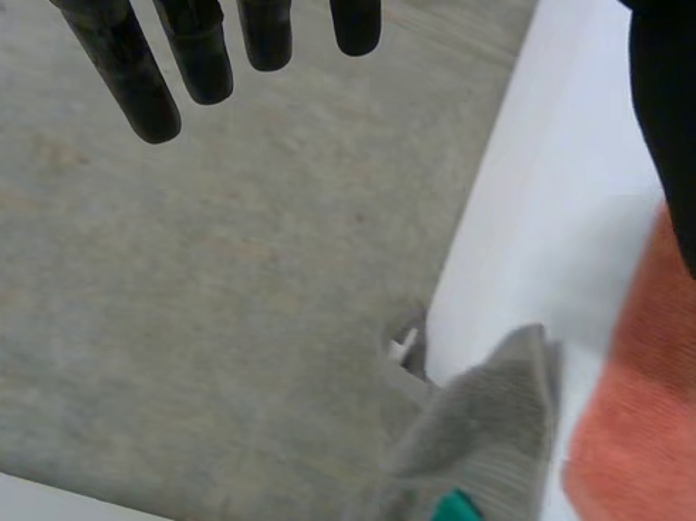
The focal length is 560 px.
Report the depth value at point (131,376). (in centimetres) Number only.
Answer: 57.7
Judging by depth only, is point (655,234) nearer to the viewer than point (272,480)? (yes/no)
Answer: yes
Determine whether point (422,442) is positioned at a distance of less than 72 cm from the camera. (yes/no)
Answer: yes
need distance point (318,520) to point (57,470)
(in centimetres) Number only.
Answer: 27.6
